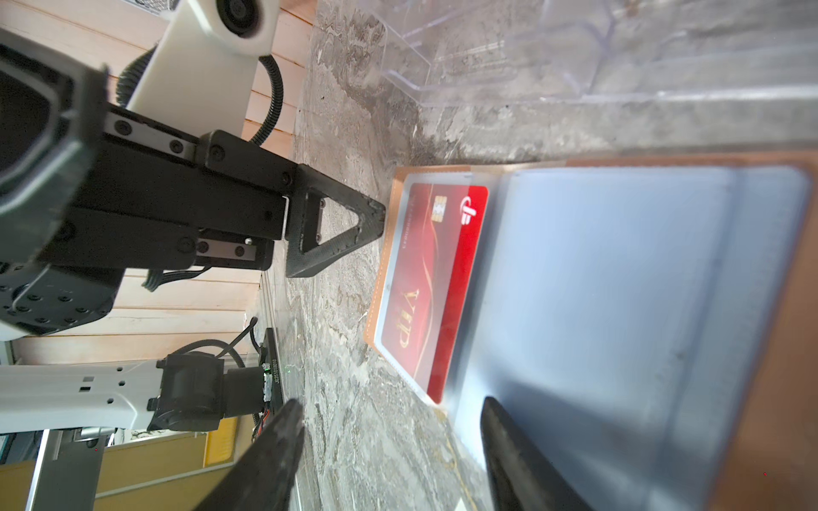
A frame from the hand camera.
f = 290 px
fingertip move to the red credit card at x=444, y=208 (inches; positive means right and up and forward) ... 0.9, 1.8, 2.5
